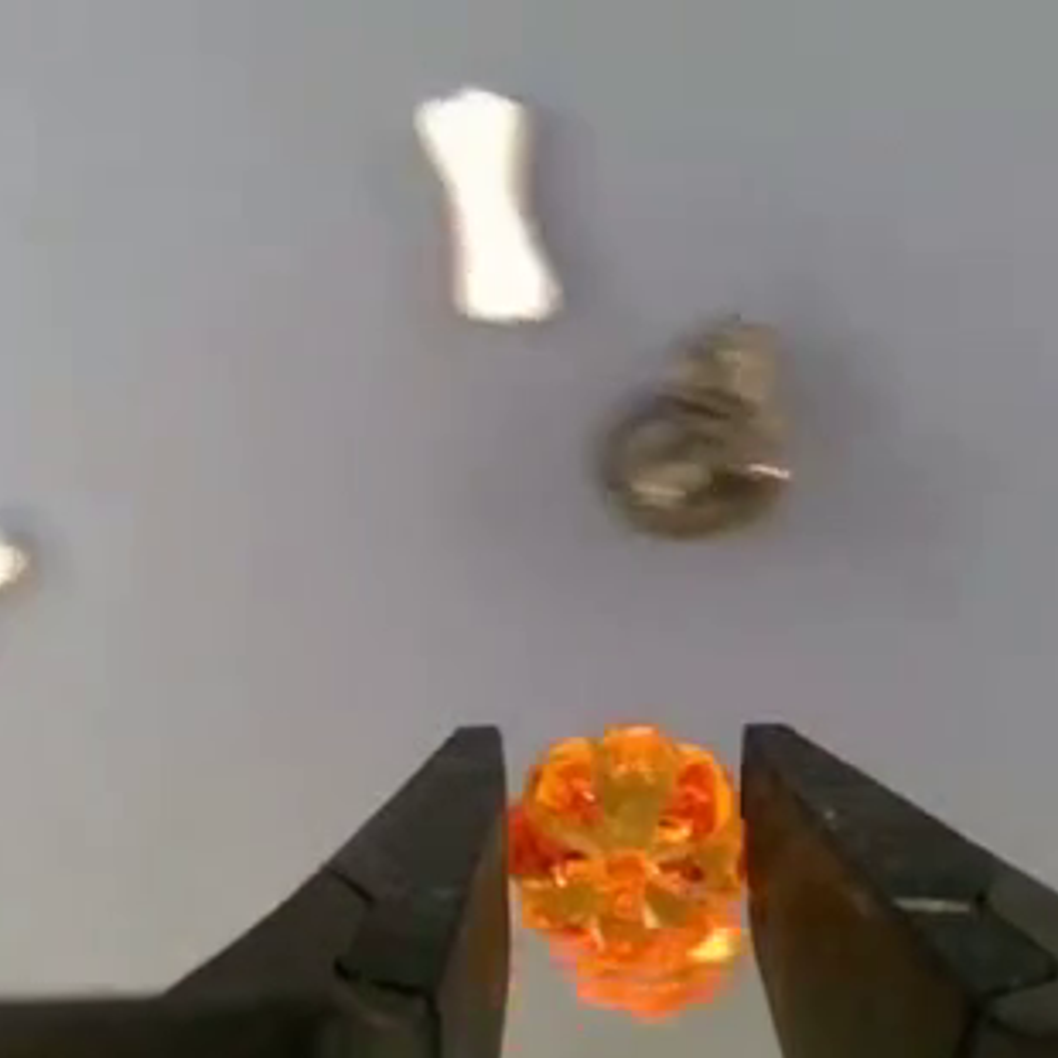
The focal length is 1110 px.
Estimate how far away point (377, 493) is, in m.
0.144
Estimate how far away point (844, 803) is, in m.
0.086
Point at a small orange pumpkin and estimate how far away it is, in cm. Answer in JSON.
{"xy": [626, 871], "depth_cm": 9.8}
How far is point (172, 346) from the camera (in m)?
0.144
